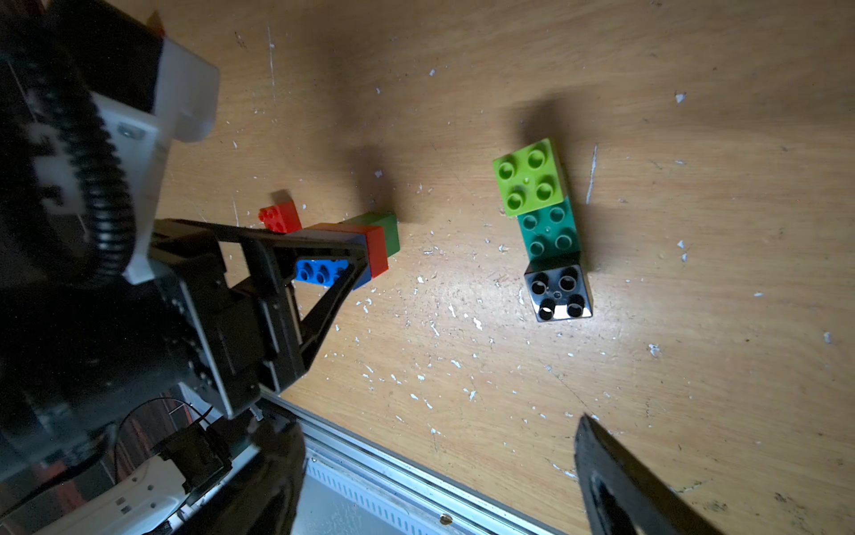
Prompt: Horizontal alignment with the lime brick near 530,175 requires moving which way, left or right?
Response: right

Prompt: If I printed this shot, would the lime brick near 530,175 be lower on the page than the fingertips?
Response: no

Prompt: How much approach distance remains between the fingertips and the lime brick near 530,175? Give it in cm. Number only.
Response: 9.9

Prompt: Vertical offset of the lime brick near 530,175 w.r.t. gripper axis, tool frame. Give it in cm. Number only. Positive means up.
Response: 5.7

